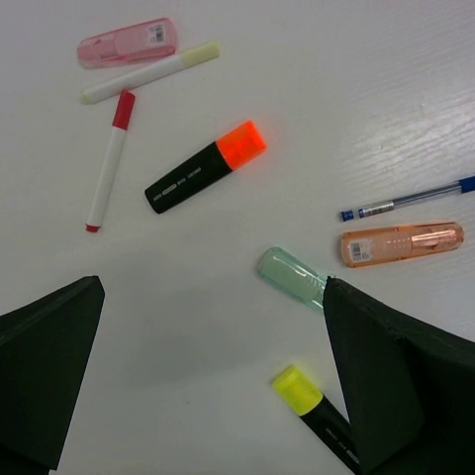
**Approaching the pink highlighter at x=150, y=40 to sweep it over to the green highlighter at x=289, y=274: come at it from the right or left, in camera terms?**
left

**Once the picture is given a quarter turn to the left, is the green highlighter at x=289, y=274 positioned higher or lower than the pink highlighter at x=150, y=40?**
higher

